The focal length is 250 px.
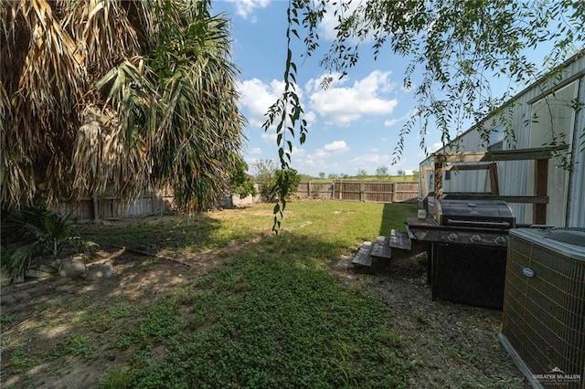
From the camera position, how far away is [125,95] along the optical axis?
305 cm

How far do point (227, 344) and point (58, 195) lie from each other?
3.72 meters

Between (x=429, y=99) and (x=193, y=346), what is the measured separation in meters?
3.15

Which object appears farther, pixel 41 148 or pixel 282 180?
pixel 41 148

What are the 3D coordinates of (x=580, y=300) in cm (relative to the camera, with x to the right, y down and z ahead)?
(154, 57, 134)

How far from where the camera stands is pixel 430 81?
2342 mm

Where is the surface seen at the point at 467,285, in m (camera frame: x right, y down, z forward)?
(2.05, 1.06, 2.93)

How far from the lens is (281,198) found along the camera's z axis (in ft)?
3.40

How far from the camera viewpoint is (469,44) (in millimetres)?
2031

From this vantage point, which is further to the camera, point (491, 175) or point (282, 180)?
point (491, 175)

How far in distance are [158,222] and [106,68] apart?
262 inches

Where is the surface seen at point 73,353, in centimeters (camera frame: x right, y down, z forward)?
(-195, 142, 223)

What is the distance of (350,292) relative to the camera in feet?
10.9

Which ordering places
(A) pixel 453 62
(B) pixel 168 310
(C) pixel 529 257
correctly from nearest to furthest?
(C) pixel 529 257 < (A) pixel 453 62 < (B) pixel 168 310

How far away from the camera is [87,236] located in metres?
6.40

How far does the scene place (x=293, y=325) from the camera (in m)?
2.59

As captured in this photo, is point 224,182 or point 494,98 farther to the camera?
point 224,182

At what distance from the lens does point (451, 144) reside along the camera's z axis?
2.07 metres

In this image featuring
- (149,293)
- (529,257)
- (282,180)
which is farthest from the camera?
(149,293)

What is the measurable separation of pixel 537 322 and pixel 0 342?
4.56m

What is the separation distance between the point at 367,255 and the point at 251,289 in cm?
206

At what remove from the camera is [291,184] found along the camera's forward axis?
104cm

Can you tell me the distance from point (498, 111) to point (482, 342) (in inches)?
87.2
